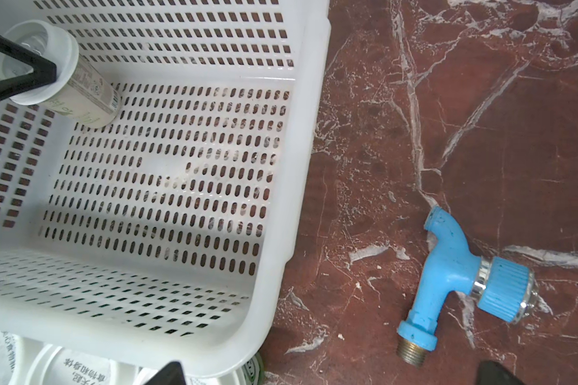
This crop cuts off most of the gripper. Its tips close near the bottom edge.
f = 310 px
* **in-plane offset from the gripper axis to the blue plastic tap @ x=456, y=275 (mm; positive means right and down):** +89, +52
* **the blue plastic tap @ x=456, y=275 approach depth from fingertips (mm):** 112
